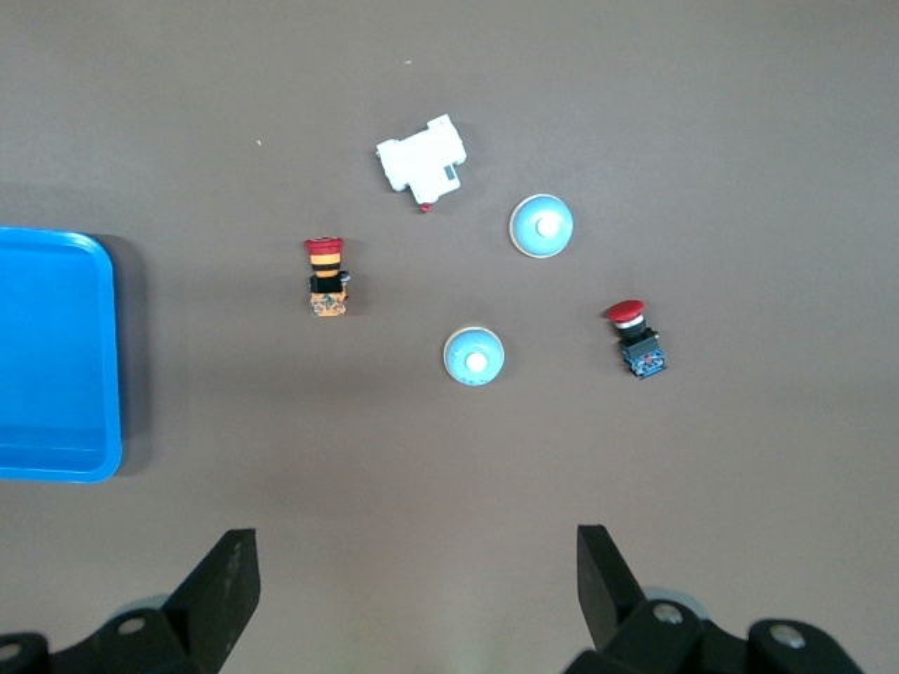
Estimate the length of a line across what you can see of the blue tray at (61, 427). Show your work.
True size: about 26.1 cm
Opposite edges: (61, 232), (61, 480)
Apparent size = 480 - 232 = 248 px
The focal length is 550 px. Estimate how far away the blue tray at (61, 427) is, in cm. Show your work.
Distance = focal length * true size / apparent size = 550 * 26.1 / 248 = 57.9 cm
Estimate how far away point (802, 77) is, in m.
0.536
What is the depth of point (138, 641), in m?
0.099
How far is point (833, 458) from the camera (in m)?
0.620
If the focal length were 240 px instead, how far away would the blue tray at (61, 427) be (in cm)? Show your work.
Distance = focal length * true size / apparent size = 240 * 26.1 / 248 = 25.3 cm
